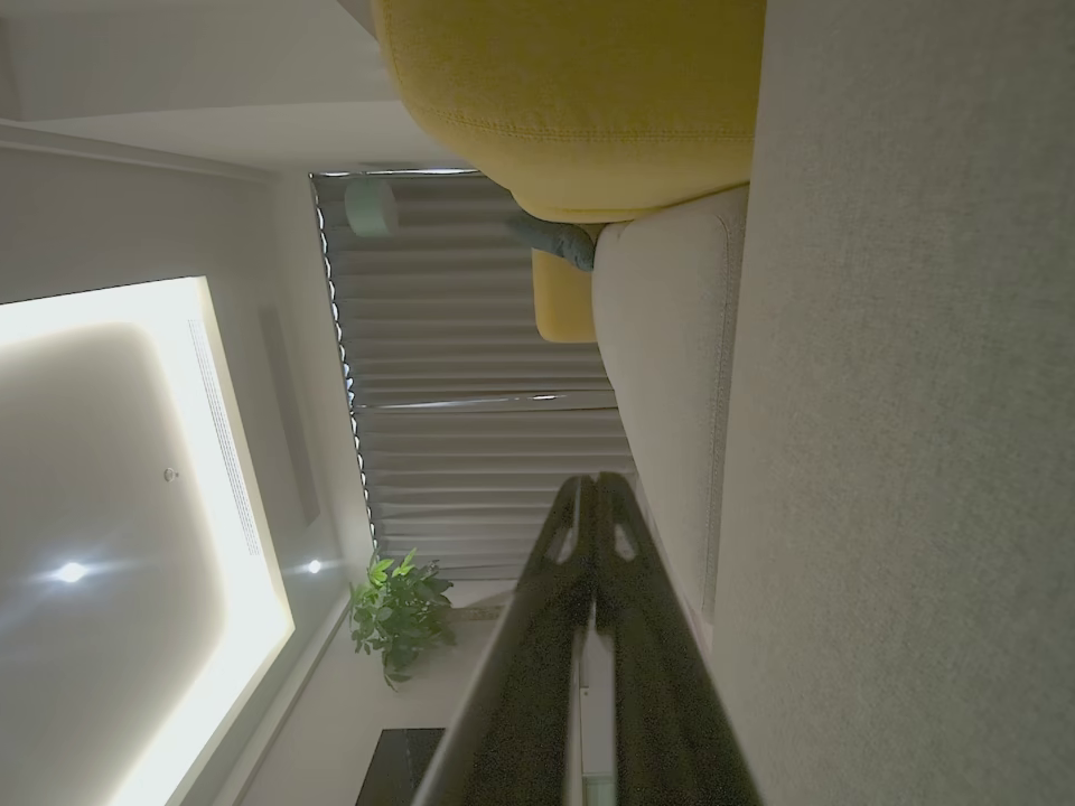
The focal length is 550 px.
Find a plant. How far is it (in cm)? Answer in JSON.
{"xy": [400, 610], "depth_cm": 363.1}
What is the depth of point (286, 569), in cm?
361.0
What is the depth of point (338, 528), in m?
4.311
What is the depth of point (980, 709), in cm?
16.2
